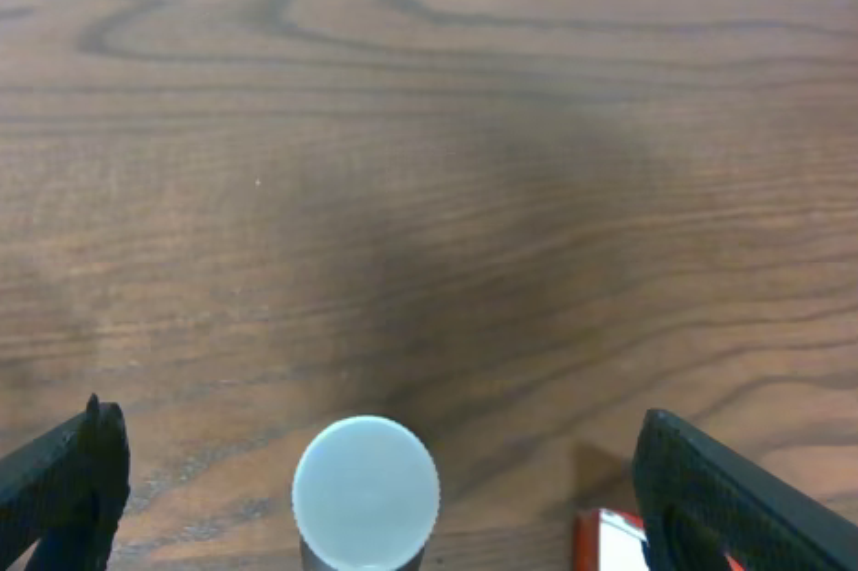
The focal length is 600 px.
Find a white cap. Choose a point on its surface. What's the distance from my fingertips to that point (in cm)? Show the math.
Where the fingertips would meet: at (379, 456), depth: about 9.5 cm
White cap: at (368, 478), depth: about 11.8 cm
Forward = object depth - fingertip depth = 11.8 - 9.5 = 2.3 cm
Right of the fingertips: about -0.2 cm
Down from the fingertips: about 1.3 cm
Straight-line distance = sqrt(forward^2 + right^2 + down^2) = sqrt(2.3^2 + (-0.2)^2 + 1.3^2) = 2.6 cm
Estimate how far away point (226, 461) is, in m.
0.22
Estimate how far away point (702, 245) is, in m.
0.27
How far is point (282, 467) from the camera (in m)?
0.22
